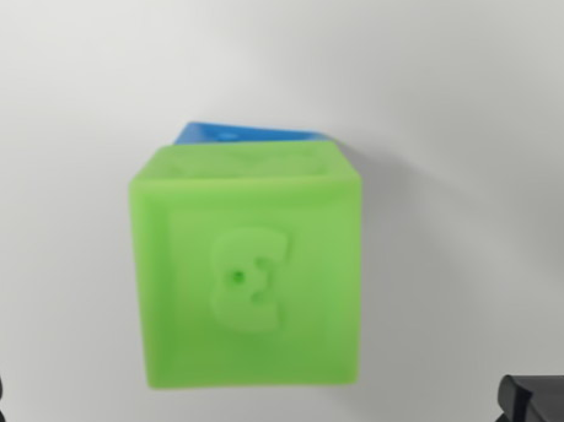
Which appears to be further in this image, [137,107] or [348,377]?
[137,107]

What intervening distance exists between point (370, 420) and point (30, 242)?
0.17 metres

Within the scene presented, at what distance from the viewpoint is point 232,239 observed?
0.15 meters

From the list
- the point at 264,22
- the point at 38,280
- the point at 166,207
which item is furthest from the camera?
the point at 38,280

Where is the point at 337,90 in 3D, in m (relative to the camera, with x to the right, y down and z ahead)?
(0.021, -0.046, 0.239)

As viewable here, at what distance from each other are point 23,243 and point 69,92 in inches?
2.56

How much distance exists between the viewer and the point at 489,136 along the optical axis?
0.804ft

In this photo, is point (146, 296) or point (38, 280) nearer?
point (146, 296)

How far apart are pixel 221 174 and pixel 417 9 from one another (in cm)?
12.3

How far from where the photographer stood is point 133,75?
235mm

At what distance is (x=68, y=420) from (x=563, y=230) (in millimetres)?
226

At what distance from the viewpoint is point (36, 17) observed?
0.23 metres

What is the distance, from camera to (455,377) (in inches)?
10.73

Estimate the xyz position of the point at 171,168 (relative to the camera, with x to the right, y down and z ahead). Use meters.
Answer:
(-0.028, -0.011, 0.155)

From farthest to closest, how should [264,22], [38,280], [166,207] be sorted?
1. [38,280]
2. [264,22]
3. [166,207]

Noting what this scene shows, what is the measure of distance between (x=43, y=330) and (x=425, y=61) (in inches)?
7.47

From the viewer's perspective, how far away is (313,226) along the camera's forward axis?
14.8 centimetres

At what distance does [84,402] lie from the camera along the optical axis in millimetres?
271

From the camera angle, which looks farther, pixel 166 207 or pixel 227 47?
pixel 227 47

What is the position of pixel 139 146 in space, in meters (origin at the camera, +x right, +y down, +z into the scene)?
(-0.056, -0.025, 0.242)

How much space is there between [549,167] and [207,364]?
16.5 cm

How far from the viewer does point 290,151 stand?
0.18m

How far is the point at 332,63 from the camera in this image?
0.775ft
